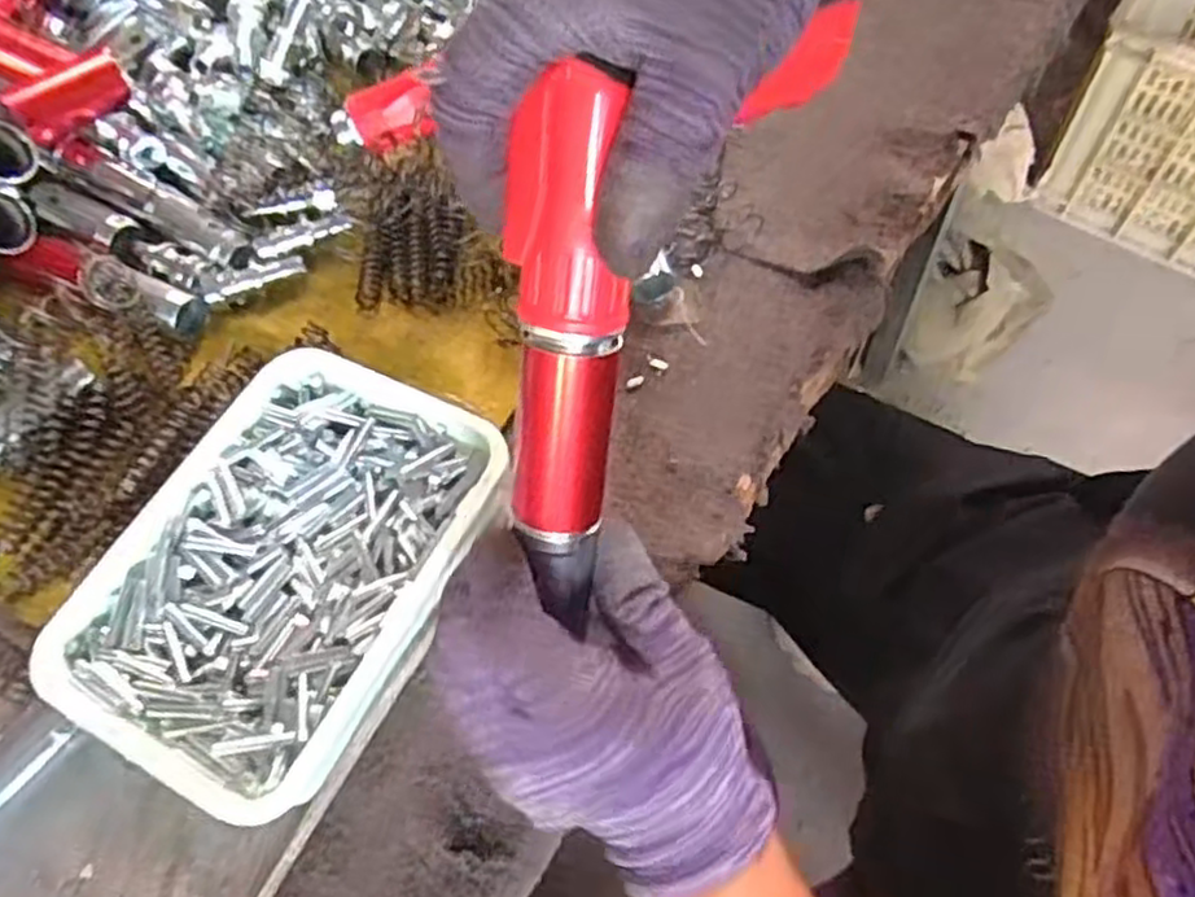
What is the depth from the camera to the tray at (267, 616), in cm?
36.5
